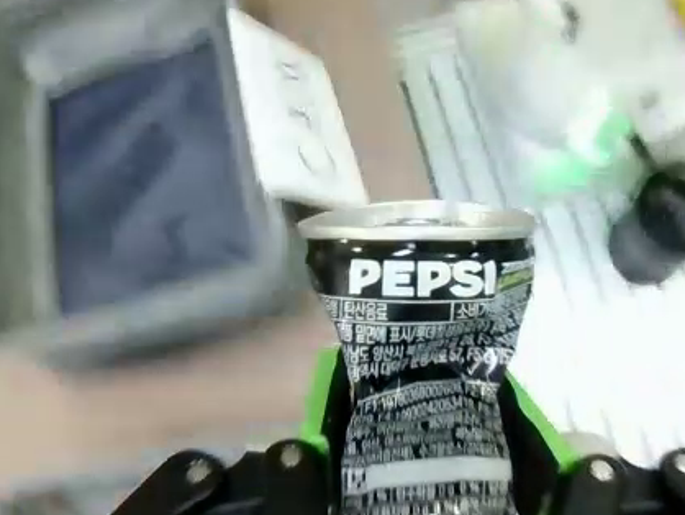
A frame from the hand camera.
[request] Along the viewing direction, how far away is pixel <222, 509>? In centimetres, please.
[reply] 10.4 cm
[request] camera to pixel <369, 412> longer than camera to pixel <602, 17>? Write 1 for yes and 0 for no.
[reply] 0
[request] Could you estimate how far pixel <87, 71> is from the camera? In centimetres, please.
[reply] 47.5 cm
